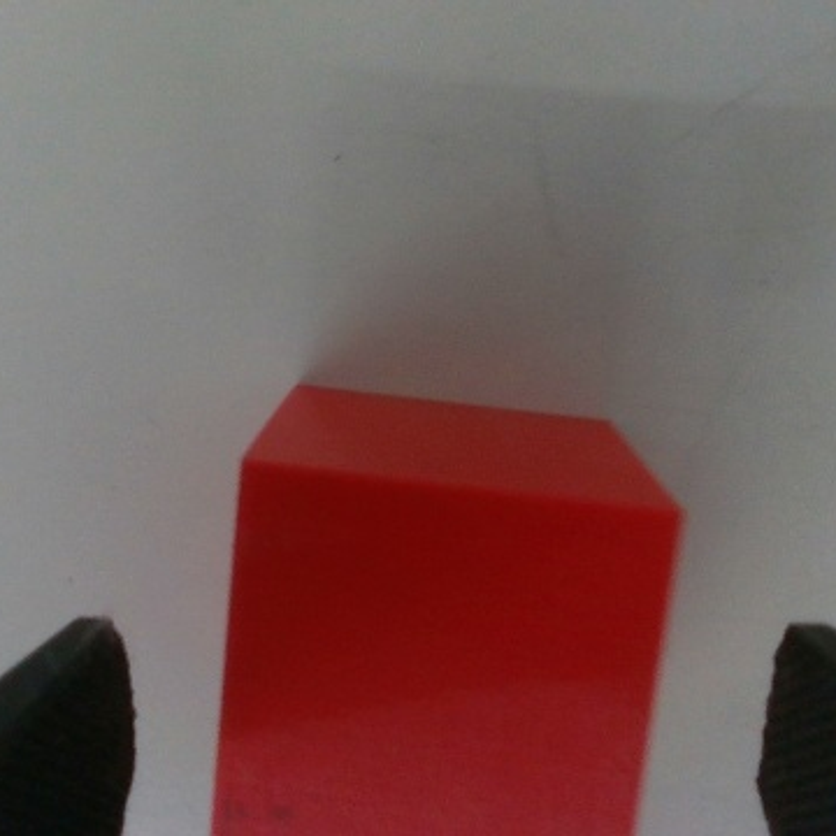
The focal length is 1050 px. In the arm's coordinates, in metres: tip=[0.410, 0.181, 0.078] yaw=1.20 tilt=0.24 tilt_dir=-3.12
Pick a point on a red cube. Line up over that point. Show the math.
Red cube: at (444, 609)
Spot straight below the gripper: (452, 684)
Error right in the picture ≈ -0.001 m
Error up in the picture ≈ 0.009 m
Picture right, in the arm's axes = (cos(yaw), sin(yaw)) = (cos(1.20), sin(1.20)) = (0.362, 0.932)
Picture up, in the arm's axes = (-sin(yaw), cos(yaw)) = (-0.932, 0.362)
Move = error right · picture right + error up · picture up = -0.001 · (0.362, 0.932) + 0.009 · (-0.932, 0.362) = (-0.009, 0.002) m
Goal = tip + move = (0.410, 0.181) + (-0.009, 0.002) = (0.401, 0.183) m
Distance to move = √((-0.009)² + 0.002²) = 0.009 m
Lined up before moving (within 0.02 m)? 0.009 < 0.02, so yes
